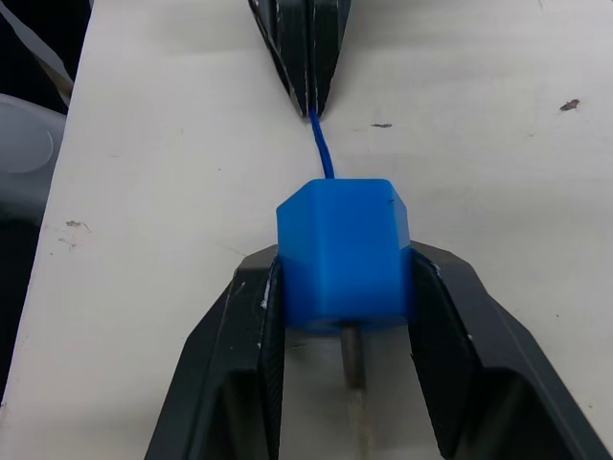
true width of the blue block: 3 centimeters.
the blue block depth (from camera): 8 centimeters.
